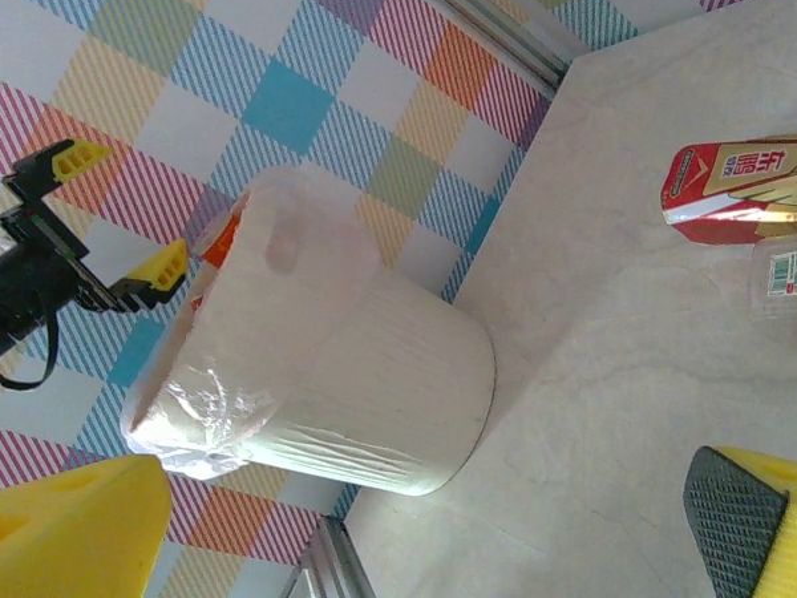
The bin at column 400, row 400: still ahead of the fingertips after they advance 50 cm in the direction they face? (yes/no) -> no
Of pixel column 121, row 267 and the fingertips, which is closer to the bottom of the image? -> the fingertips
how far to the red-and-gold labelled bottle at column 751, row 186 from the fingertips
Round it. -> 32 cm
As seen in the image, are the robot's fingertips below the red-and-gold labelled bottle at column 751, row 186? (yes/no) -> yes
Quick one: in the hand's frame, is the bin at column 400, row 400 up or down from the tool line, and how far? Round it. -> 24 cm down
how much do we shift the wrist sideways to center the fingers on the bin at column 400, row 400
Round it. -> 2 cm to the left
